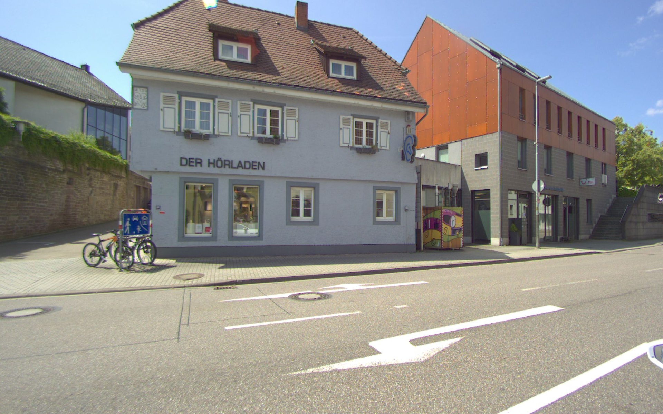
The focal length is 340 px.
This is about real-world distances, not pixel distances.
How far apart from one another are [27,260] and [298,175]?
339 inches

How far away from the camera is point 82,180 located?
2105cm

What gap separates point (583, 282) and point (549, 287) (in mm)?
1143

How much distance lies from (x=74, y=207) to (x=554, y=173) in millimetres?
30317

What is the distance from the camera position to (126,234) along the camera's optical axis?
935 centimetres

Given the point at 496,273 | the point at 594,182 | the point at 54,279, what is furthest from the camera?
the point at 594,182

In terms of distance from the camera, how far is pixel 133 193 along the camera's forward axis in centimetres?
3114

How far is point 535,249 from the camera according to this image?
1543 cm

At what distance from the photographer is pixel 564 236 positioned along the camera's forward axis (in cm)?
2229

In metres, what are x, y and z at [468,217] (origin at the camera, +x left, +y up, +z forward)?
(-7.85, -0.46, 19.91)

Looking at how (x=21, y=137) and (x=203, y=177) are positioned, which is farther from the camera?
(x=21, y=137)

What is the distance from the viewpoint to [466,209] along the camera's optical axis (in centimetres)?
1999

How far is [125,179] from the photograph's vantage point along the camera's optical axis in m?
27.9

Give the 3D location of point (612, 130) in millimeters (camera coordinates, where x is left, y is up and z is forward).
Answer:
(-28946, 7885, 35334)

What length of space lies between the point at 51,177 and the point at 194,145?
39.7 feet

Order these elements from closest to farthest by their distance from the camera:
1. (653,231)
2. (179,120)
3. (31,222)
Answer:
(179,120)
(31,222)
(653,231)

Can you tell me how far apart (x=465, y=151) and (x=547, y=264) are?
10.1 meters

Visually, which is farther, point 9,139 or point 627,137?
point 627,137

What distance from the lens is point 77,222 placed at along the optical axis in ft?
68.3

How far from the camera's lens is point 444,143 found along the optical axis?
70.2ft

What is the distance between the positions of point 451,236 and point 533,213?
4.95 meters

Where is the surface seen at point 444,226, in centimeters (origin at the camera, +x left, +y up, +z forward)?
(-497, -75, 1531)

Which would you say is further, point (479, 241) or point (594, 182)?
point (594, 182)
